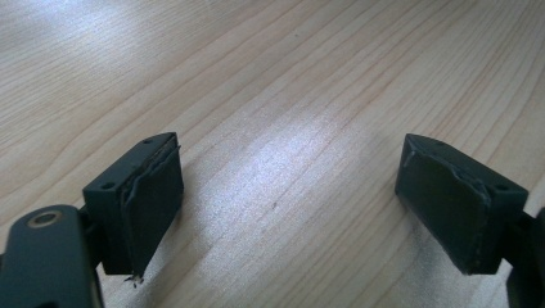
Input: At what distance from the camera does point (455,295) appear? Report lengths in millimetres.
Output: 90 mm
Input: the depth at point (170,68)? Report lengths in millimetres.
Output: 126 mm
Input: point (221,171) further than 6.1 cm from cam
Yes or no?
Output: yes
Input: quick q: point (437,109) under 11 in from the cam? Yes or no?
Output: yes
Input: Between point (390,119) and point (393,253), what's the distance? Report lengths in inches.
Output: 2.1 in
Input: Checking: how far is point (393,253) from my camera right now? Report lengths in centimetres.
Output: 9.5 cm
